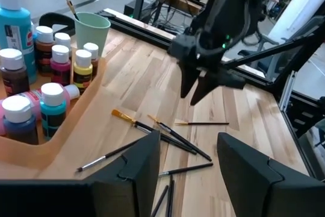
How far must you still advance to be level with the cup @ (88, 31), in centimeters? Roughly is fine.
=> around 38 centimeters
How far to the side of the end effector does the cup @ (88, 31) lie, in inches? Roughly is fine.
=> 8 inches left
